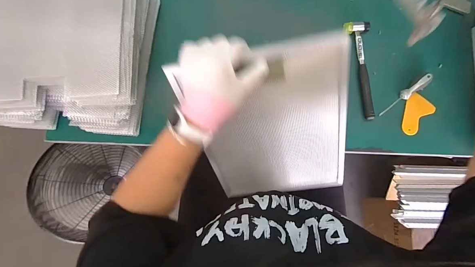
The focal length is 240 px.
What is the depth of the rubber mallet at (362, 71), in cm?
56.6
